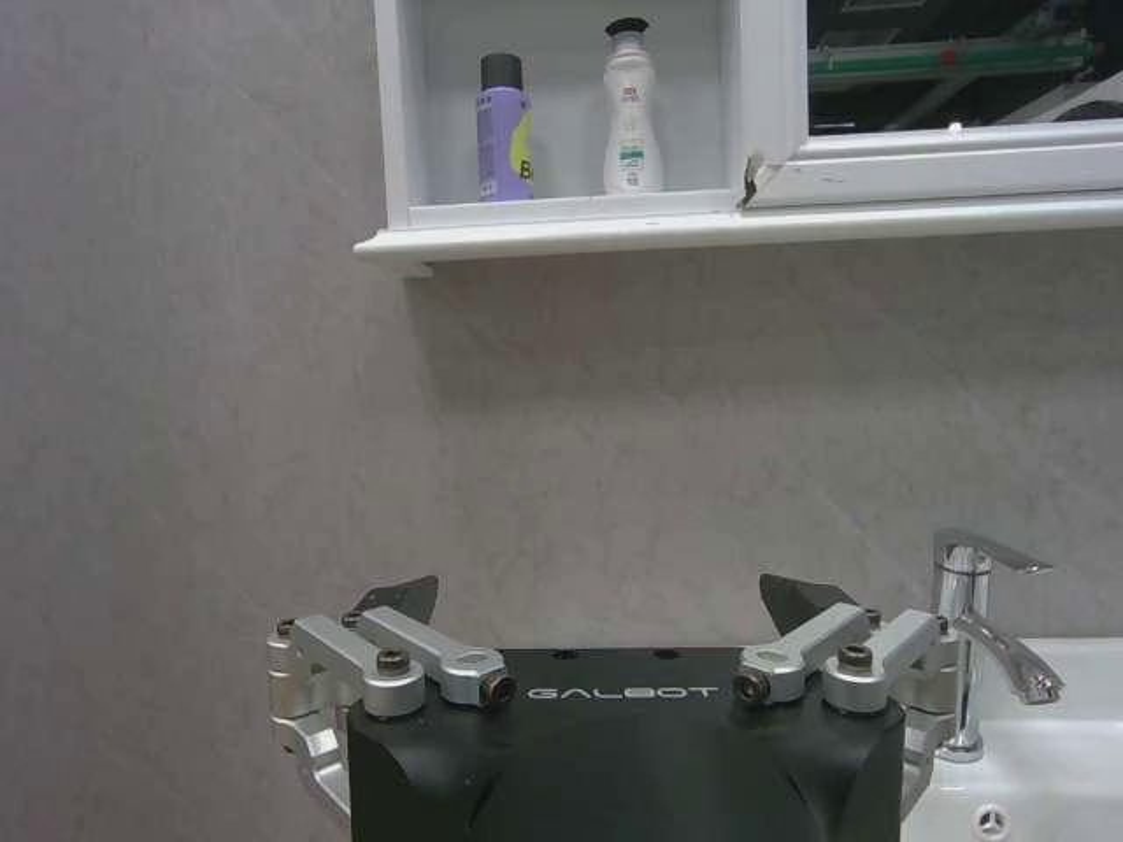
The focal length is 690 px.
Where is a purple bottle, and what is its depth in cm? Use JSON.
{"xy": [500, 106], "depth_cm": 55.3}
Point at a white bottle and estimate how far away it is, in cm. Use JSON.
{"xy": [634, 162], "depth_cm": 56.2}
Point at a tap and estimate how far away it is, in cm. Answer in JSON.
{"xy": [965, 556], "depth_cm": 54.3}
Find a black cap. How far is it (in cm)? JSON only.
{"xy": [500, 69], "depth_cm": 55.4}
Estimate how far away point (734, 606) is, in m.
0.66
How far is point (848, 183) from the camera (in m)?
0.51
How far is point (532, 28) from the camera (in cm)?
62.2
